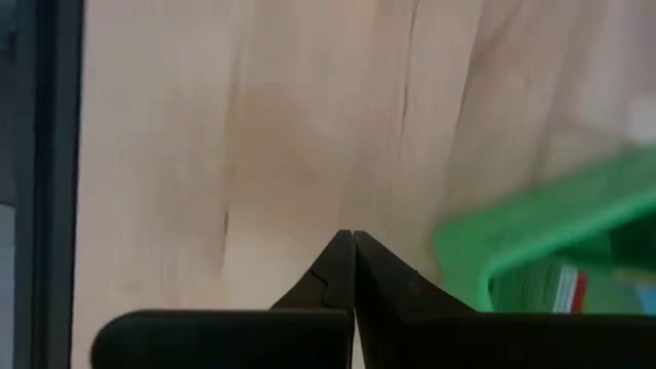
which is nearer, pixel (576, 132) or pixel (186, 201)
pixel (186, 201)
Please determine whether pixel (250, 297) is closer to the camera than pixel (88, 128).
no
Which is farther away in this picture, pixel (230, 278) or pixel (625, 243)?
pixel (625, 243)
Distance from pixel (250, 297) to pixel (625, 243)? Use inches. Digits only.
7.5
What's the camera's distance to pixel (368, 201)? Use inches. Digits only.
5.8
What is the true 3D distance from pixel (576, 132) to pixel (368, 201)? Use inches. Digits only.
4.3
